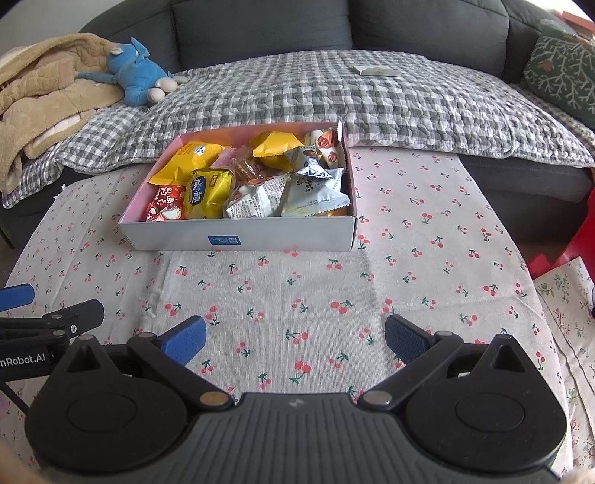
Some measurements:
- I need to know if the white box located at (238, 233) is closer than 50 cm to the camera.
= yes
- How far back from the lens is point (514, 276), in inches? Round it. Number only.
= 9
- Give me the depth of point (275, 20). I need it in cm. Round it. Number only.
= 61
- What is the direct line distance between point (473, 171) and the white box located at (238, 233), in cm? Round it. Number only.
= 41
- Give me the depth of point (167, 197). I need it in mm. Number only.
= 296
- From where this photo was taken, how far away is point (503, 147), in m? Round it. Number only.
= 0.34
